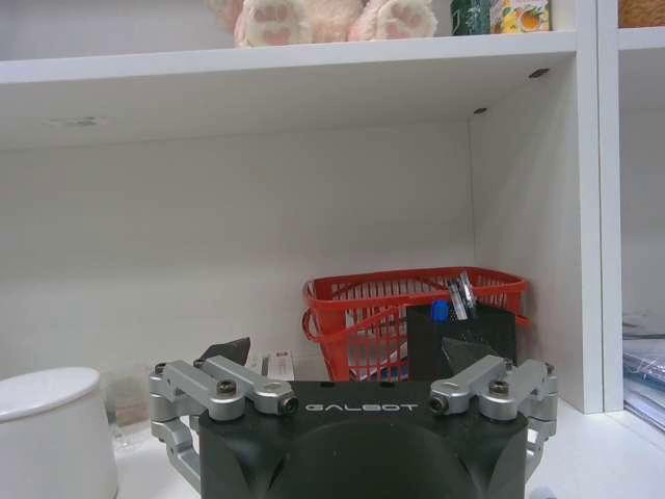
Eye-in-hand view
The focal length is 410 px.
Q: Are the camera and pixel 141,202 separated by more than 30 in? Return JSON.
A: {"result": false}
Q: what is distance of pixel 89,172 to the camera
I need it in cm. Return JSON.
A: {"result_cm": 56.6}
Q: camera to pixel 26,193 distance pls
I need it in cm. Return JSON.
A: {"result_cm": 56.4}
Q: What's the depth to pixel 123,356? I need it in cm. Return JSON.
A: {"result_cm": 58.7}
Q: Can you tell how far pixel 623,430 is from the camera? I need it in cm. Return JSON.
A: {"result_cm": 34.7}
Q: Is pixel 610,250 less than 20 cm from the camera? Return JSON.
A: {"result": false}
